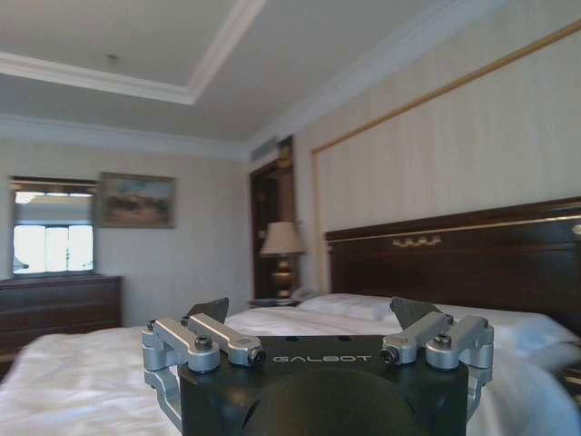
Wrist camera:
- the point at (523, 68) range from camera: 1.8 metres.
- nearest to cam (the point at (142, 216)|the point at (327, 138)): The point at (327, 138).
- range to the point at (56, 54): 2.7 metres.
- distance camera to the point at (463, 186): 2.1 metres.
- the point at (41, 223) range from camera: 3.6 metres.
